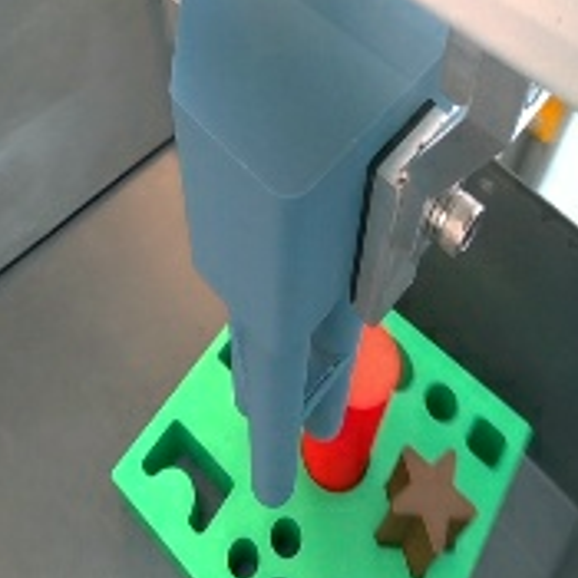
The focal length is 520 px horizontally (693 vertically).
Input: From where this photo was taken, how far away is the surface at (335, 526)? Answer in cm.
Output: Approximately 36.4 cm.
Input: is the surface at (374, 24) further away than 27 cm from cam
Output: No.
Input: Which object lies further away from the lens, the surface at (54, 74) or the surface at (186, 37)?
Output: The surface at (54, 74) lies farther out.
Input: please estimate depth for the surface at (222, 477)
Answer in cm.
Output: 38.9 cm, roughly.
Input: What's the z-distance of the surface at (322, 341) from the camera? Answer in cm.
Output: It's roughly 20.4 cm from the lens.
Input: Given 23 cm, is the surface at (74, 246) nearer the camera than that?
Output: No.
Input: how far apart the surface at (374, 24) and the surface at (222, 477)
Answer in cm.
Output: 31.2 cm
